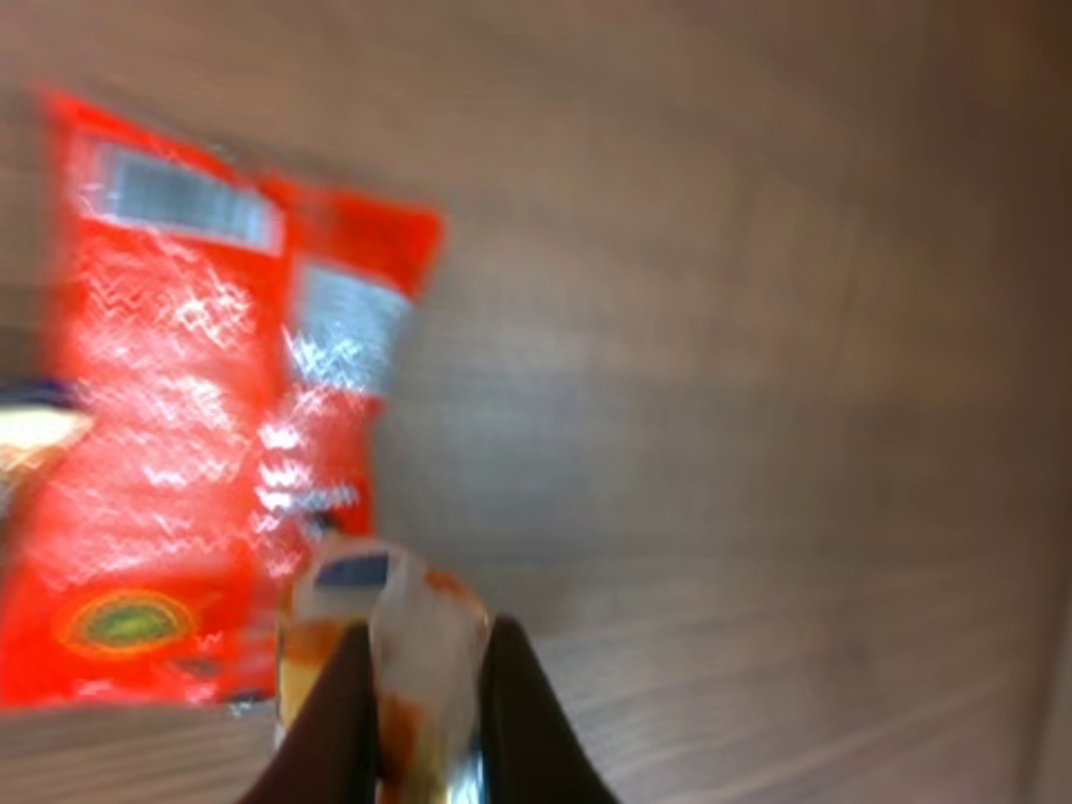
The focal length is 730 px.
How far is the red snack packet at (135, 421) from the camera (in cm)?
20.3
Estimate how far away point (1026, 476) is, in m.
0.579
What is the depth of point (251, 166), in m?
0.219
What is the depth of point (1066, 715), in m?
0.682
